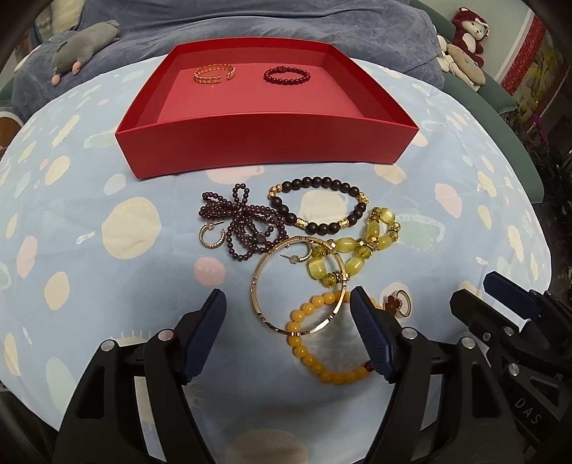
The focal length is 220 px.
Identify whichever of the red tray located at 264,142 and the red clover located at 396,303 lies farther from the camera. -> red tray
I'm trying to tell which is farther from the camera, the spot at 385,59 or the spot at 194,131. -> spot at 385,59
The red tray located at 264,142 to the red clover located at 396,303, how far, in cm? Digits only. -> 14.3
